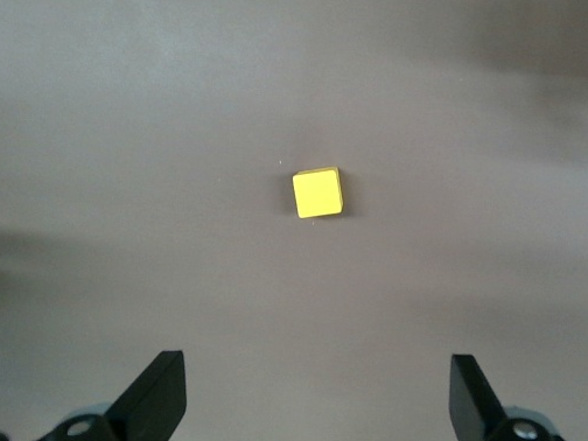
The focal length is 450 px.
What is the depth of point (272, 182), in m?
0.558
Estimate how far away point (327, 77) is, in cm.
53.6
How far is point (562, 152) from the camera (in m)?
0.545
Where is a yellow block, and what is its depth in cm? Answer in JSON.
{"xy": [319, 198], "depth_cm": 51.1}
